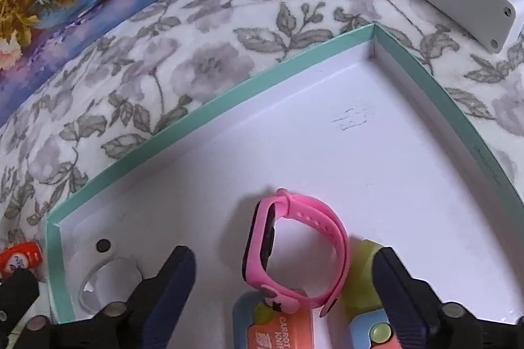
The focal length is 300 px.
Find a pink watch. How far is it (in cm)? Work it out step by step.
Position in the image: (308, 210)
Endpoints: (248, 242), (349, 266)
Span in the image = √((349 − 248)² + (266 − 242)²) = 104 px
Physical span ≈ 4.8 cm
Distance = focal length × physical span ÷ span in the image = 300 × 4.8 ÷ 104 = 13.8 cm
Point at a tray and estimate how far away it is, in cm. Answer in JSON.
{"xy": [348, 124], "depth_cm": 18.0}
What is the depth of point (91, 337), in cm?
5.7
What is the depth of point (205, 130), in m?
0.191
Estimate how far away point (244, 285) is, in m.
0.160
